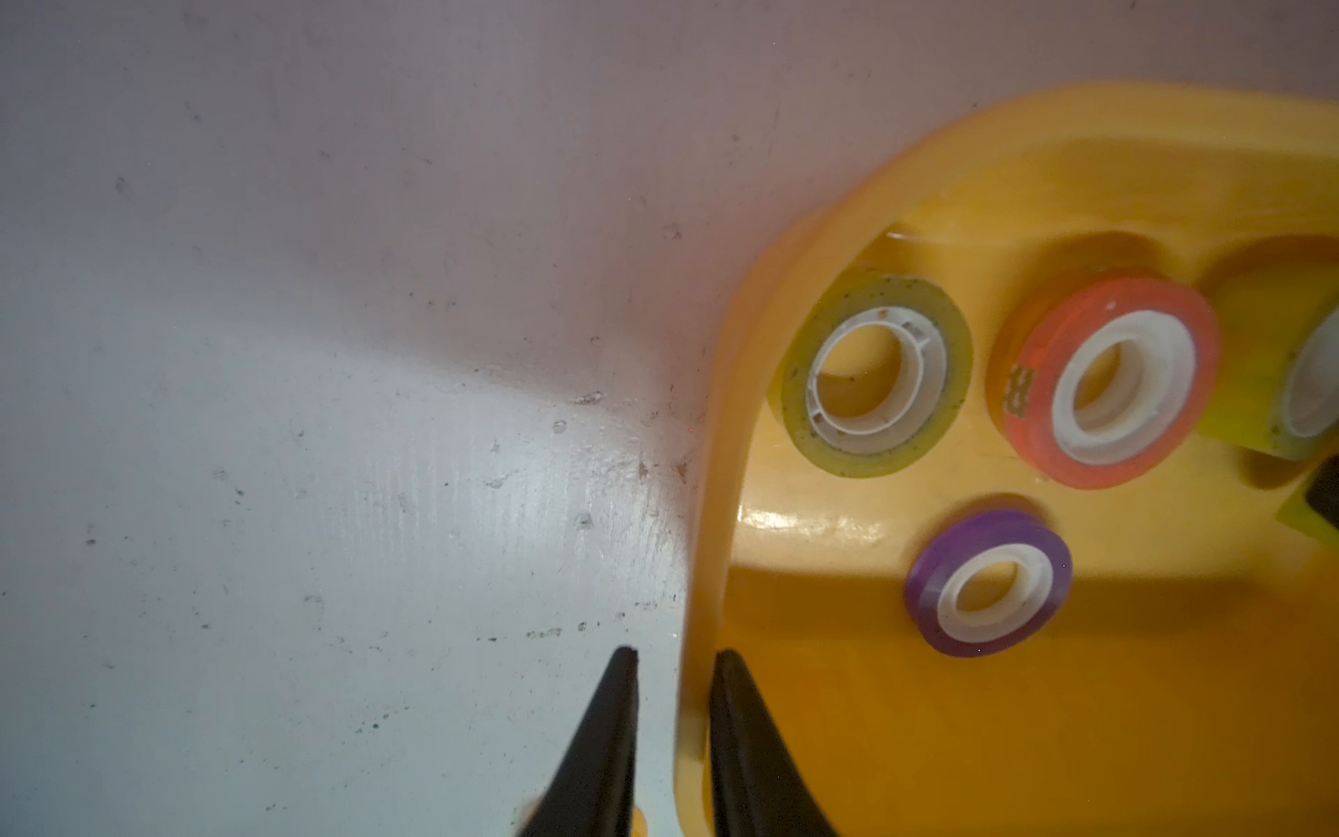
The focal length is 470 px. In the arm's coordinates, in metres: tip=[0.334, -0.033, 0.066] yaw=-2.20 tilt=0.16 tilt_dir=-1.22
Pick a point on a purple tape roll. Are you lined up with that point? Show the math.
Purple tape roll: at (997, 536)
Spot straight below the gripper: (669, 678)
Offset right in the image ≈ 0.110 m
Offset up in the image ≈ -0.007 m (measured in the arm's xy plane; from this camera angle, the point appears above the landing spot)
Image right, in the arm's axes = (cos(yaw), sin(yaw)) = (cos(-2.20), sin(-2.20)) = (-0.589, -0.808)
Image up, in the arm's axes = (-sin(yaw), cos(yaw)) = (0.808, -0.589)
Move = offset right · image right + offset up · image up = 0.110 · (-0.589, -0.808) + (-0.007) · (0.808, -0.589) = (-0.070, -0.085) m
Goal = tip + move = (0.334, -0.033) + (-0.070, -0.085) = (0.264, -0.118) m
Length of the move = √((-0.070)² + (-0.085)²) = 0.110 m
Lined up (within 0.02 m)? 0.110 ≥ 0.02, so no
